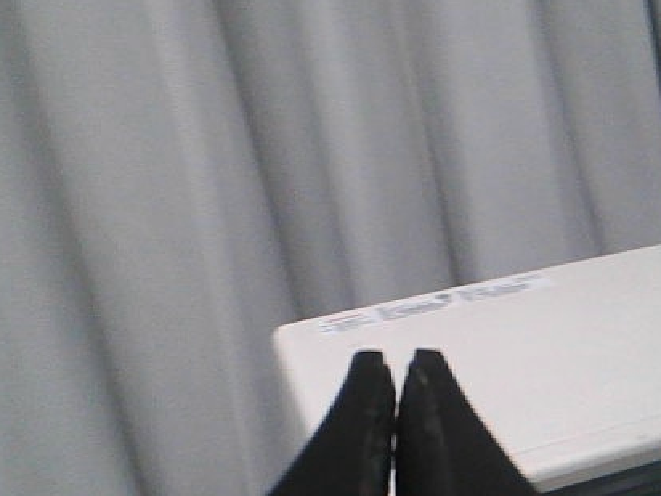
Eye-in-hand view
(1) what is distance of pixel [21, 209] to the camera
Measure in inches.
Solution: 22.8 in
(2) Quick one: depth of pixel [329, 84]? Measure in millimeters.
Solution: 611 mm
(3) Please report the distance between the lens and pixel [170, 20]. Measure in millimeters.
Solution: 559 mm
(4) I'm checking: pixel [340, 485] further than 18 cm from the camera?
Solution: no
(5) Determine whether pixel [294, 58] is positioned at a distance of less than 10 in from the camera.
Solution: no
